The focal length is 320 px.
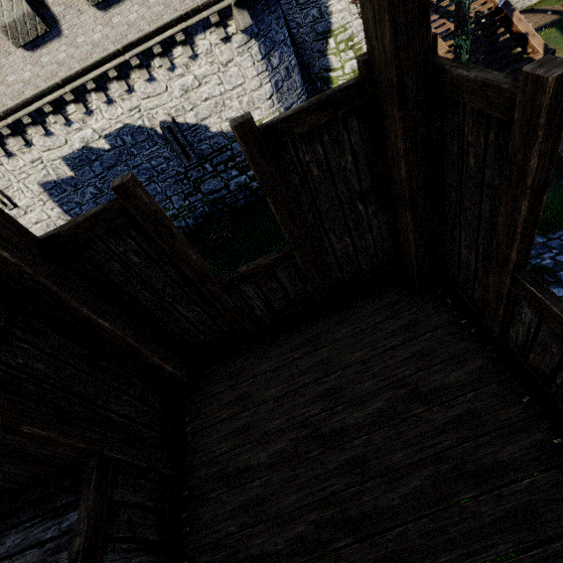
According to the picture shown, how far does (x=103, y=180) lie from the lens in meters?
15.4

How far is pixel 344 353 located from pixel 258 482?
1364mm

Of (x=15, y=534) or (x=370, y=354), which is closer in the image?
(x=370, y=354)

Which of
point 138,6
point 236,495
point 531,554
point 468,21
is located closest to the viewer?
point 531,554

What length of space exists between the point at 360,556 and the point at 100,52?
15.9 metres

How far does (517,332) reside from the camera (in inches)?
91.9

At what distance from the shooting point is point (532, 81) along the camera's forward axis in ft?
4.14

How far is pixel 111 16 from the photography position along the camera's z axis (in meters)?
11.2

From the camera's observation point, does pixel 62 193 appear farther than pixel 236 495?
Yes

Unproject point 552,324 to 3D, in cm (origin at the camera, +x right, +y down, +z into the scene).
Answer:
(163, 26, 188)

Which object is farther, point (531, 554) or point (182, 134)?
point (182, 134)

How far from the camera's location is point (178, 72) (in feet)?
43.0

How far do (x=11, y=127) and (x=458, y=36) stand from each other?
16924 mm

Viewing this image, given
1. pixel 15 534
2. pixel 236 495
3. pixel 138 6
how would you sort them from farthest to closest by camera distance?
pixel 138 6 > pixel 15 534 > pixel 236 495

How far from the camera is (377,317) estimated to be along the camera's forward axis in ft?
10.9

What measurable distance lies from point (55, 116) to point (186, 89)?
17.8 feet

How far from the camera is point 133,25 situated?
1144 centimetres

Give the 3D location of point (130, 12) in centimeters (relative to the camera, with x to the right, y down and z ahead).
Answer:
(-536, -959, 1119)

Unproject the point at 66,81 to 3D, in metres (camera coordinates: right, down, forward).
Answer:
(-8.25, -7.66, 12.17)

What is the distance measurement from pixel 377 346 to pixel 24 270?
2.93 metres

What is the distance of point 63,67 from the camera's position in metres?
11.8

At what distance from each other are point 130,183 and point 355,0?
15929mm

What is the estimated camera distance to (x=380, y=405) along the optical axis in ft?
9.16
